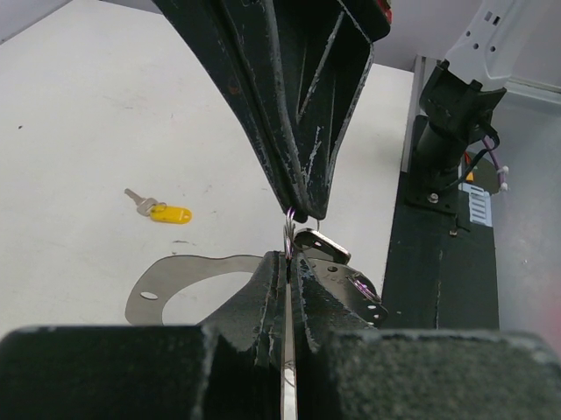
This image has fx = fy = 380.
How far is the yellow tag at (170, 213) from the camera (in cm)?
44.5
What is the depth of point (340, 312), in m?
0.09
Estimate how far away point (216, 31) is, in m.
0.13
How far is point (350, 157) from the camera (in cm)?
55.0
